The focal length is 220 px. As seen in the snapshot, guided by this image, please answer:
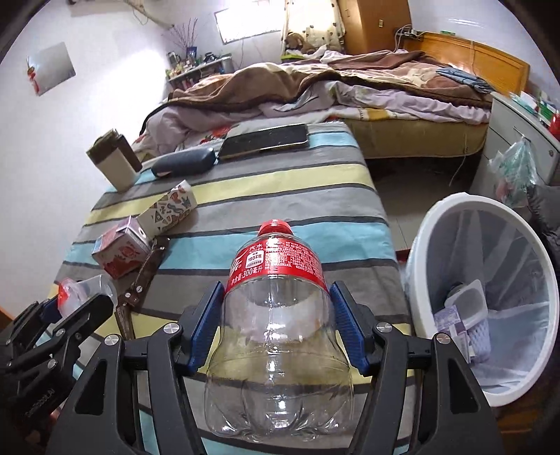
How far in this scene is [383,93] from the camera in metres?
0.63

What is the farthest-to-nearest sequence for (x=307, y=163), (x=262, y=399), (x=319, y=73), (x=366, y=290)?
(x=319, y=73), (x=307, y=163), (x=366, y=290), (x=262, y=399)

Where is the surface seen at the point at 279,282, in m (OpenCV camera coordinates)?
(0.002, 0.023, 0.097)

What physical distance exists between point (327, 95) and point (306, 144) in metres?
0.50

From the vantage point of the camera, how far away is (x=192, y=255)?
0.23 m

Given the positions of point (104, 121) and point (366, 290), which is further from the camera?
point (104, 121)

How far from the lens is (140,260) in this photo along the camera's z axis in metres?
0.23

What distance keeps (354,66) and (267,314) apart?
5.265 feet

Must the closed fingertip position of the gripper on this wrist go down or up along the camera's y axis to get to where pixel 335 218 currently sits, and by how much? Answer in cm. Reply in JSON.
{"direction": "up", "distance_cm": 5.0}

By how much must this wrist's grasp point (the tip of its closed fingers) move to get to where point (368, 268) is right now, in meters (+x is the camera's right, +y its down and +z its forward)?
(0.078, -0.006, 0.039)

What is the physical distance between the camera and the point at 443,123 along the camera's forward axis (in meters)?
0.55

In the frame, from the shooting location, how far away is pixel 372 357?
0.06m

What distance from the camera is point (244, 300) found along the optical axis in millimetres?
94

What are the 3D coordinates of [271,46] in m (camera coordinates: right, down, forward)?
(-0.028, -2.247, 1.888)

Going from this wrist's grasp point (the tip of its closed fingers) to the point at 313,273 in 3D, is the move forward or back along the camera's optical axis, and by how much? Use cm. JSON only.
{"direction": "back", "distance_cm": 2.2}

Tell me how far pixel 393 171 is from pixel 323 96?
564 mm

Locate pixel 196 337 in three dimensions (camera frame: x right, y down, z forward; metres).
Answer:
(-0.030, 0.041, 0.072)

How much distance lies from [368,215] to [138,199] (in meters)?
0.38

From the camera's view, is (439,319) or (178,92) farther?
(178,92)

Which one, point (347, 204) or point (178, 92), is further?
point (178, 92)

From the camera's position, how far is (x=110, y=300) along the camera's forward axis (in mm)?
109

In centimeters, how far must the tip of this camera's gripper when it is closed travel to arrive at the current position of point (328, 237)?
8.9

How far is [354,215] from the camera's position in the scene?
206 mm

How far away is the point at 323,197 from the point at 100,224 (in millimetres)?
416

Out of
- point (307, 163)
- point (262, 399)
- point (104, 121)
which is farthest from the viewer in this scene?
point (104, 121)

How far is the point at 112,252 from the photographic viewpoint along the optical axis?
204 mm
